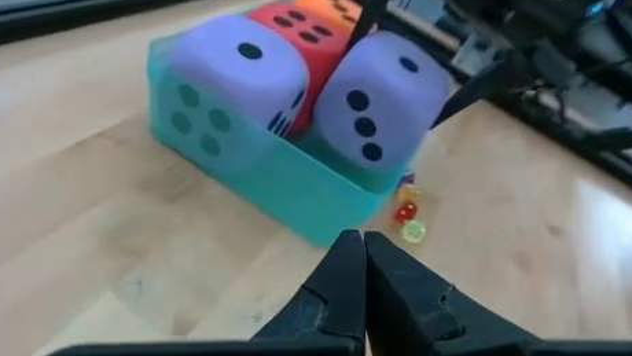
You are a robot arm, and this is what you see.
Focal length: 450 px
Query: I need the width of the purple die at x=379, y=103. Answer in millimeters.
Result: I'd estimate 75 mm.
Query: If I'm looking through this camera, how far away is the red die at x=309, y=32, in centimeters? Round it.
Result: I'd say 35 cm.
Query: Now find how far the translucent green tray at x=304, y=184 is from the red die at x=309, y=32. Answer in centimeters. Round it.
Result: Just about 14 cm.
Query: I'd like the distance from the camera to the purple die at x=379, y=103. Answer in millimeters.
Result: 302 mm.
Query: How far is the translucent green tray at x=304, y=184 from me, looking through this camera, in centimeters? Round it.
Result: 28 cm, roughly.
